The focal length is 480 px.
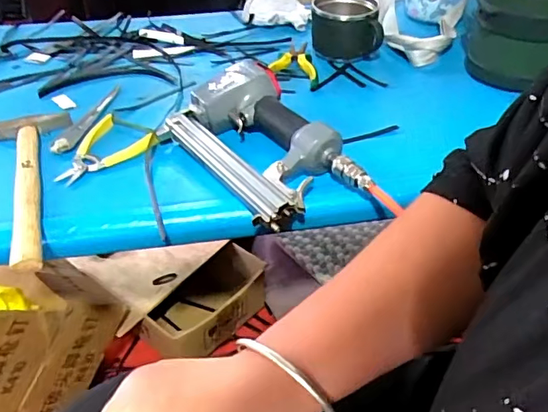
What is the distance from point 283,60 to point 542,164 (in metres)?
0.595

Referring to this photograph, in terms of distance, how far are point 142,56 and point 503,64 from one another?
56.6 centimetres

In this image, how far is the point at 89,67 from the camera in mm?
797

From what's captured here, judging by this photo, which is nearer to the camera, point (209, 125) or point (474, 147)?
point (474, 147)

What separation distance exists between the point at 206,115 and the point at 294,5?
17.40 inches

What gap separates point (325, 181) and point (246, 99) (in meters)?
0.158

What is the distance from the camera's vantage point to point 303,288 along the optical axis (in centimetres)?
101.0

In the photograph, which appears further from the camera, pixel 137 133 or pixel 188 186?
pixel 137 133

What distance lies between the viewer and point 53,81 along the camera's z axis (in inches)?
30.01

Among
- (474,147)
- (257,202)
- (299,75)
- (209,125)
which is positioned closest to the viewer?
(474,147)

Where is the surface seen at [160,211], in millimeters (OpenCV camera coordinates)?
(-121, 6, 523)

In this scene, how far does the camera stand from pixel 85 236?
1.656 feet

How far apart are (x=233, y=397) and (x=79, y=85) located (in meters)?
0.627

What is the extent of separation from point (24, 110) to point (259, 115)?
33.4 cm

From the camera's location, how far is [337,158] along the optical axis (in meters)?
0.518

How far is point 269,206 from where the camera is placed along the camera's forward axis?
0.472 metres

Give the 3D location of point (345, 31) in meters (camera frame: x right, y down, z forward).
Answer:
(0.115, -0.281, 0.769)

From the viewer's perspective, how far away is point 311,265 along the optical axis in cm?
97.2

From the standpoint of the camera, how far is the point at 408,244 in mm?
313

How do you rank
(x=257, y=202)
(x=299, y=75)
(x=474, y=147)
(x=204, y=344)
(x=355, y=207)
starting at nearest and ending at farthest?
(x=474, y=147)
(x=257, y=202)
(x=355, y=207)
(x=299, y=75)
(x=204, y=344)

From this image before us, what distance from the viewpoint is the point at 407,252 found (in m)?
0.309

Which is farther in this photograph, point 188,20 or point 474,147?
point 188,20

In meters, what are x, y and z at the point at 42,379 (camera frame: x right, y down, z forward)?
(-0.346, 0.260, 0.743)
